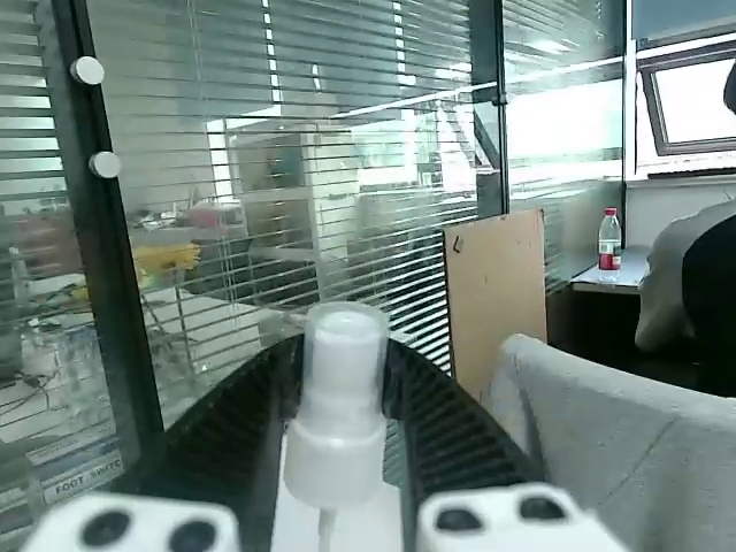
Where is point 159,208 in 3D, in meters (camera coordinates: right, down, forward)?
(-0.285, -0.088, 0.674)

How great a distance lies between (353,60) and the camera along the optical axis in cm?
89.3

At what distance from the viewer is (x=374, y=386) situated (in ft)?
0.43

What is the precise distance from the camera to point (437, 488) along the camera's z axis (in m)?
0.09

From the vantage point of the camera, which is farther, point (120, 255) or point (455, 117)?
point (455, 117)

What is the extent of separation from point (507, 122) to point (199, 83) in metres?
0.79

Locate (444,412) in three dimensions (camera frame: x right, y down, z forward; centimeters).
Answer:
(1.3, 2.7, 10.4)

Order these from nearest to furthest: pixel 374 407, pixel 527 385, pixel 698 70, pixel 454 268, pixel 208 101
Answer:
pixel 374 407 < pixel 527 385 < pixel 208 101 < pixel 454 268 < pixel 698 70

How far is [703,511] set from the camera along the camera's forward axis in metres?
0.43

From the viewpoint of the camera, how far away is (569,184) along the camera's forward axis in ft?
4.95

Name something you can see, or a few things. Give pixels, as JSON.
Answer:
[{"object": "brown board", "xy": [497, 293]}]

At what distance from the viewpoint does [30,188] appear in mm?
570

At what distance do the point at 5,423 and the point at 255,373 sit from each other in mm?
634

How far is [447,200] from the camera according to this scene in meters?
1.11

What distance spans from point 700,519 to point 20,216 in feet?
2.38

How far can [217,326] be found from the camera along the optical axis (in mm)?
748

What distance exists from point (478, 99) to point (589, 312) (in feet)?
2.74
